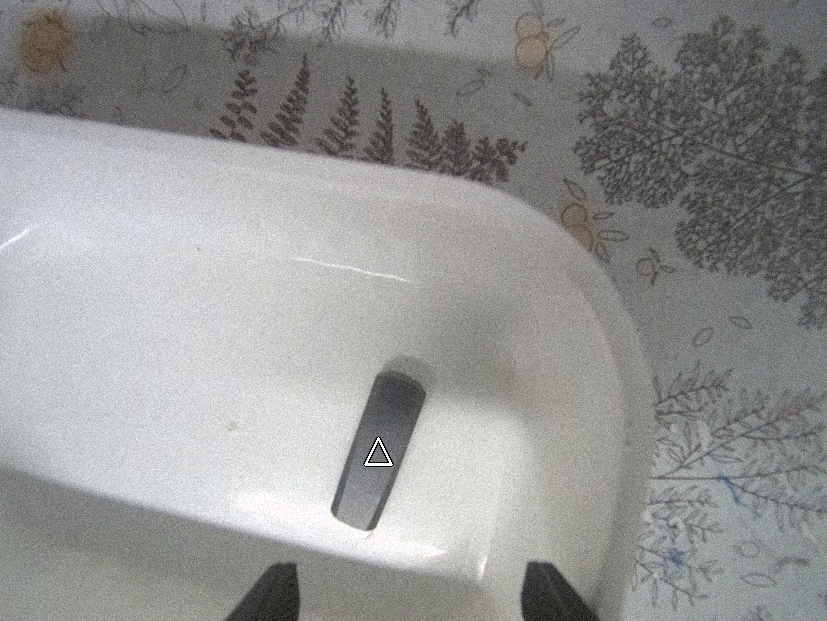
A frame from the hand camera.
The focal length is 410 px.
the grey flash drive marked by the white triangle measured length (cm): 5.9
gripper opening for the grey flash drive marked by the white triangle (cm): 1.9
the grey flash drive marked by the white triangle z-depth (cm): 15.0
